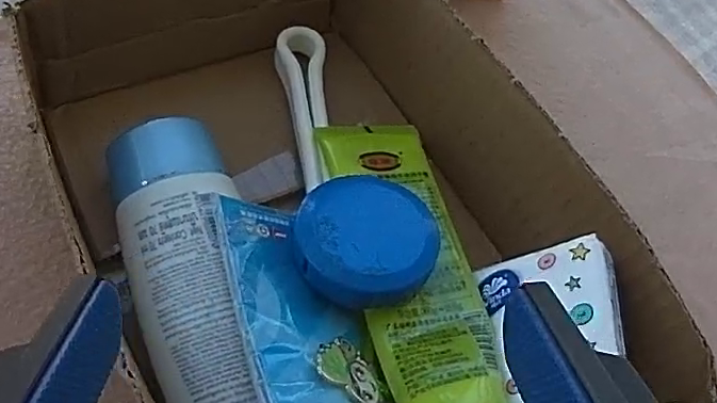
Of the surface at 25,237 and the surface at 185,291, the surface at 185,291 is higher.
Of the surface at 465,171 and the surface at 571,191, the surface at 571,191 is higher.
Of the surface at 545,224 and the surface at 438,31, the surface at 438,31 is higher.
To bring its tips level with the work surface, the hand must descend 111 mm.
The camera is 231 mm above the work surface.
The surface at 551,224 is 36 mm above the work surface.
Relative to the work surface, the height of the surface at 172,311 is 39 mm.
